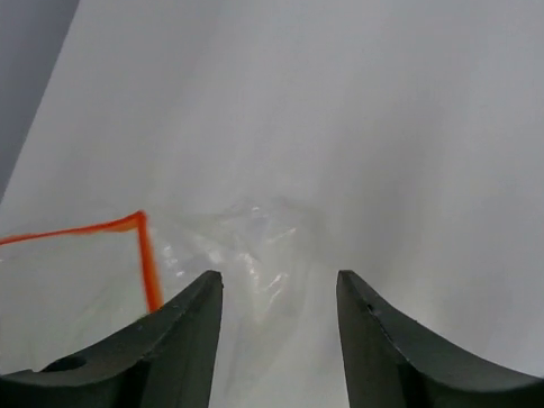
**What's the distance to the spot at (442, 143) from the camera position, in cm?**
That's 36.2 cm.

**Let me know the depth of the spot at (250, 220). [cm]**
It's 43.6 cm away.

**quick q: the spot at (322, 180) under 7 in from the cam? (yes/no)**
no

